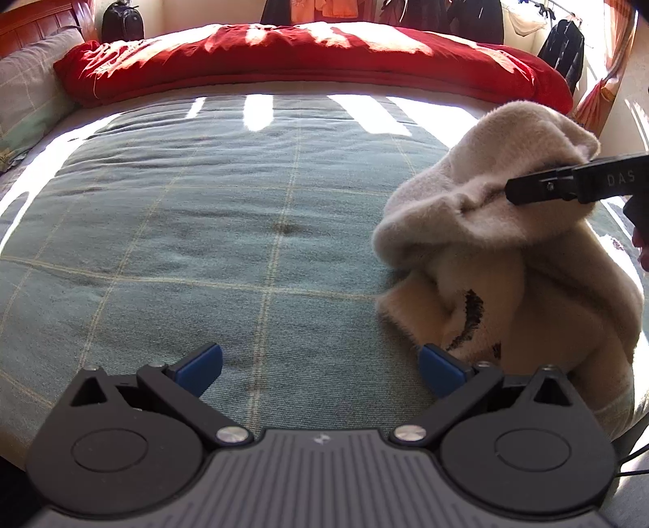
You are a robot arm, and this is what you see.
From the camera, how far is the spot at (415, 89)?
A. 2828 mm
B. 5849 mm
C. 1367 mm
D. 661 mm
D
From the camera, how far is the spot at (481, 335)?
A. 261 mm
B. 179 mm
B
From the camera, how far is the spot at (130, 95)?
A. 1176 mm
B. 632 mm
B
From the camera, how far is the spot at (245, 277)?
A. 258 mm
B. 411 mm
A
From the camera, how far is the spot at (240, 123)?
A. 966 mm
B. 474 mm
B
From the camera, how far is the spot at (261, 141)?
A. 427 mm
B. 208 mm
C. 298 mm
A
